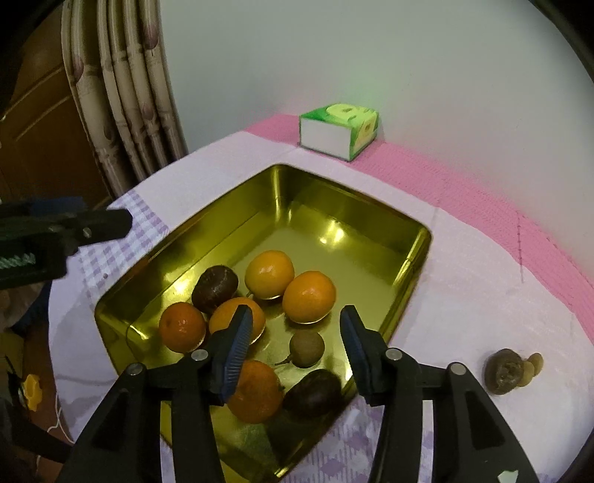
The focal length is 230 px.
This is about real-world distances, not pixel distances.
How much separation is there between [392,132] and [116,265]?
0.489 m

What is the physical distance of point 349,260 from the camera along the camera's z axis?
0.207 m

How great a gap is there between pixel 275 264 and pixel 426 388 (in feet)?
0.423

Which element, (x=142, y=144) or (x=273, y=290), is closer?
(x=273, y=290)

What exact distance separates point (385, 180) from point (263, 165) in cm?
18.1

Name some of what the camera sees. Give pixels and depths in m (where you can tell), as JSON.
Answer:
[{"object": "desk", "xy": [463, 297], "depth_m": 0.177}, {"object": "striped curtain", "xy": [123, 93]}, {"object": "thin stem", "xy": [285, 361], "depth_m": 0.151}, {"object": "green-and-white tissue box", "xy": [340, 132], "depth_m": 0.303}, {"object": "shallow rectangular gold metal tin", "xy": [419, 260]}, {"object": "wall", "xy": [371, 55]}]

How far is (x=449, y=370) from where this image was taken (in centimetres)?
6.2

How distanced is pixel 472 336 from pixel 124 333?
0.314 meters

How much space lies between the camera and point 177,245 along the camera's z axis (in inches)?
7.02

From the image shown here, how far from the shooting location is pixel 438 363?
142mm

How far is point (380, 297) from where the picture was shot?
18.2cm

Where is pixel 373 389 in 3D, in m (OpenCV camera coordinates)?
(0.026, 0.046, 0.064)

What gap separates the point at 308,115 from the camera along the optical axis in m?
0.316

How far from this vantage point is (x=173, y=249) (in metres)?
0.177

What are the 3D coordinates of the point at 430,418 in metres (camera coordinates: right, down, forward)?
(0.100, 0.123, 0.113)

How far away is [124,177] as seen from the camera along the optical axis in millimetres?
783

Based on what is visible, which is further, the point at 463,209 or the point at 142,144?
the point at 142,144

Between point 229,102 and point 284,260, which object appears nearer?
point 284,260
